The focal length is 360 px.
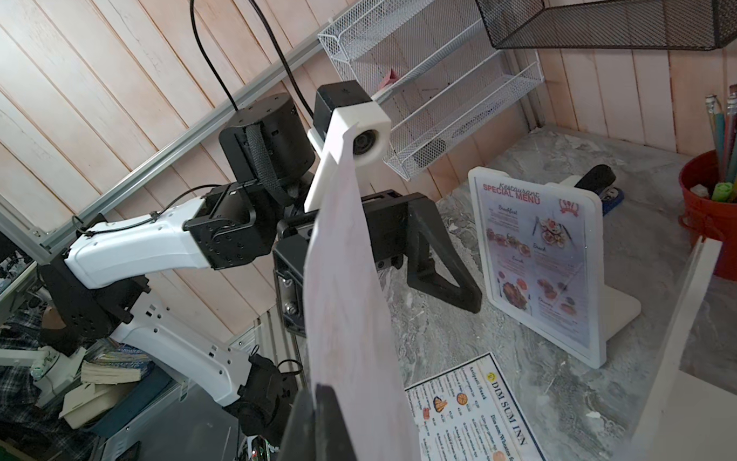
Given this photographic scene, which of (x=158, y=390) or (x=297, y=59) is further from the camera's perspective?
(x=158, y=390)

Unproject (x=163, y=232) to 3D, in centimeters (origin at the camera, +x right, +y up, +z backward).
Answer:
(-21.7, -0.2, -35.5)

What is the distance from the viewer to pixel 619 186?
2.185 feet

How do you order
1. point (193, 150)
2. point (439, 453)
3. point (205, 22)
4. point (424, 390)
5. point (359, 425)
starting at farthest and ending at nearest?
point (193, 150) → point (205, 22) → point (424, 390) → point (439, 453) → point (359, 425)

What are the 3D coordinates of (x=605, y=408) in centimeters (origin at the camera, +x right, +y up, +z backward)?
(26.3, -18.6, -46.9)

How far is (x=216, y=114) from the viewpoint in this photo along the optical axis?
0.664 meters

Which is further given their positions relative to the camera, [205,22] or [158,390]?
[158,390]

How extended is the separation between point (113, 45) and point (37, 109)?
17.9cm

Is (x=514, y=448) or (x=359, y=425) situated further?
(x=514, y=448)

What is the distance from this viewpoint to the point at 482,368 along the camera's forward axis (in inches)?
22.16

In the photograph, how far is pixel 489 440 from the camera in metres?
0.497

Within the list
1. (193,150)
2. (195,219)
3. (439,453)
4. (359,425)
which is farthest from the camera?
(193,150)

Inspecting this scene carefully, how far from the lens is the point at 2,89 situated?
0.540m

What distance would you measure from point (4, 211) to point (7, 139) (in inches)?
5.06

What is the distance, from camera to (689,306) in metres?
0.299

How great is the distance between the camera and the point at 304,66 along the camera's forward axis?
709 mm

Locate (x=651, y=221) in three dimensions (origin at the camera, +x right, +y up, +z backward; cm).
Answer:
(40.8, 1.7, -59.7)

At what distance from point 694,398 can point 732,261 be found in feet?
0.523

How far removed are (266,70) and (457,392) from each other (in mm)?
610

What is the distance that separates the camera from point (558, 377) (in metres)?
0.512

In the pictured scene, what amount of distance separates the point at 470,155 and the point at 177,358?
75.8 cm

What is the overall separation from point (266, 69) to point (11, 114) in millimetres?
470

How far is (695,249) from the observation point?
32.2 cm
